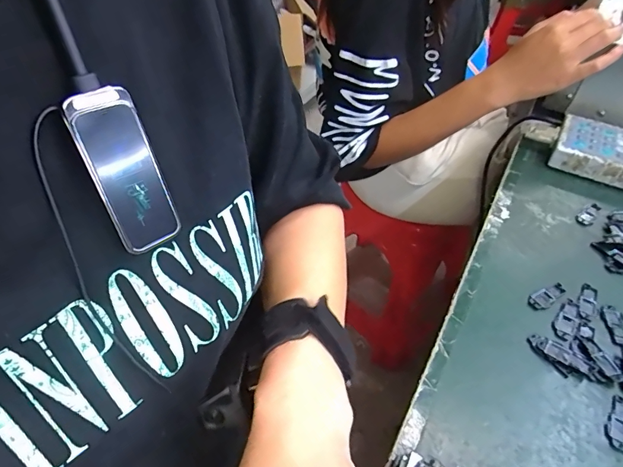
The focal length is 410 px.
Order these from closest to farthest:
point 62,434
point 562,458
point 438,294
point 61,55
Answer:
point 61,55 → point 62,434 → point 562,458 → point 438,294

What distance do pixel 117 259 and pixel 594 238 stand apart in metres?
0.434

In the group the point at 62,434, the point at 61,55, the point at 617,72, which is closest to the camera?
the point at 61,55

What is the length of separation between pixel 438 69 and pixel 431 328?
1.673 ft

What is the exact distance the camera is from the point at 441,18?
0.598 meters

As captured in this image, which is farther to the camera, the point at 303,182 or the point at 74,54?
the point at 303,182

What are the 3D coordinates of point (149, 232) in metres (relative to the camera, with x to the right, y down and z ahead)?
(-0.069, 0.000, 0.175)

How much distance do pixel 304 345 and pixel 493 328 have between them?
192mm

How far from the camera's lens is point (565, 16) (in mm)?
504

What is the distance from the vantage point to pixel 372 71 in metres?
0.577

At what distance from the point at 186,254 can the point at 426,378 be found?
8.16 inches

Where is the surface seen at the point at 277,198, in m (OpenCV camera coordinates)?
(-0.025, -0.025, 0.298)

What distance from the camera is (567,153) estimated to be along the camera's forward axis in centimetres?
46.7

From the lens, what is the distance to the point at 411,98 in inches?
25.35

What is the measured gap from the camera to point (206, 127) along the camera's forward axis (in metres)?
0.196

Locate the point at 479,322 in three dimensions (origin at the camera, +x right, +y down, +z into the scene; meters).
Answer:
(0.141, 0.074, 0.342)

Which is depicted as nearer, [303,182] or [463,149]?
[303,182]

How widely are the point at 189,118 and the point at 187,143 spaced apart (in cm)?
1.2

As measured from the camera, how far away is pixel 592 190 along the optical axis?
0.464 meters

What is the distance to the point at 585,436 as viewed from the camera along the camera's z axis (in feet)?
0.921

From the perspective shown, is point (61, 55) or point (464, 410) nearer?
point (61, 55)

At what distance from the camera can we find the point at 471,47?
2.441 ft

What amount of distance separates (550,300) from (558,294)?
1.0 cm
